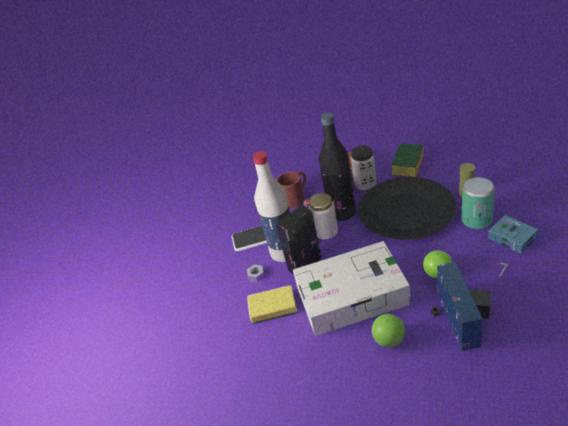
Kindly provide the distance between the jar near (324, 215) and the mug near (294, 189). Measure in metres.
Approx. 0.17 metres.
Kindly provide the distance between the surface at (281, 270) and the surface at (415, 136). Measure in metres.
Approx. 0.66 metres.
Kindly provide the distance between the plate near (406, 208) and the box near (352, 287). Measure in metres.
Approx. 0.36 metres.
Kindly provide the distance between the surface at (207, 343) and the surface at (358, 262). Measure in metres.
Approx. 0.39 metres.
